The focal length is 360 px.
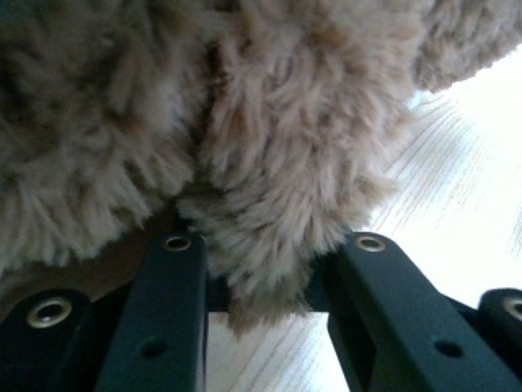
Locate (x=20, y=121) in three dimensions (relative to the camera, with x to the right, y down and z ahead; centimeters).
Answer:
(-4.7, -1.5, 6.5)

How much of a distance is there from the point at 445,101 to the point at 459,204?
0.063m

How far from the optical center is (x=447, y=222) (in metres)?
0.155

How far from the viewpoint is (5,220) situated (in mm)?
67

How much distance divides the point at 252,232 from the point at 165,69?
3.9 cm

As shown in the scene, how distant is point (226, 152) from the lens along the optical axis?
0.244 feet

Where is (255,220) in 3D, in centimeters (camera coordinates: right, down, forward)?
(-0.1, 0.5, 7.8)

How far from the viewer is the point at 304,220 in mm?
78

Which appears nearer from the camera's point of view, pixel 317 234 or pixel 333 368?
pixel 317 234

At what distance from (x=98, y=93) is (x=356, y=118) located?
0.175 ft

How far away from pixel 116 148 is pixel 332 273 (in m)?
0.053

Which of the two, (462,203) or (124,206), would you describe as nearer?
(124,206)

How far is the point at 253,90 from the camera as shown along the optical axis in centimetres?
7.2

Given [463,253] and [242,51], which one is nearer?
[242,51]

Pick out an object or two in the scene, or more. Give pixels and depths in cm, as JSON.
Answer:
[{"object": "fluffy brown cloth", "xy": [131, 130], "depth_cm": 7.1}]

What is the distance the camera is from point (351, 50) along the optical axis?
7.4 cm

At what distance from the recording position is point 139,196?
0.077 metres

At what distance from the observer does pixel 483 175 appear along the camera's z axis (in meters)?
0.174
